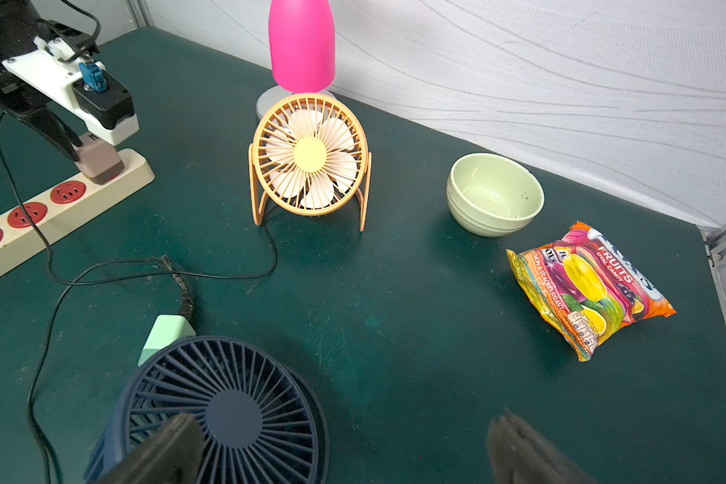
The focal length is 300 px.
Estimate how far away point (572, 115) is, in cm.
47.4
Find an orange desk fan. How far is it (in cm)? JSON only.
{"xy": [310, 158], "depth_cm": 35.9}
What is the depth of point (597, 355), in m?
0.343
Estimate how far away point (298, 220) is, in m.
0.424
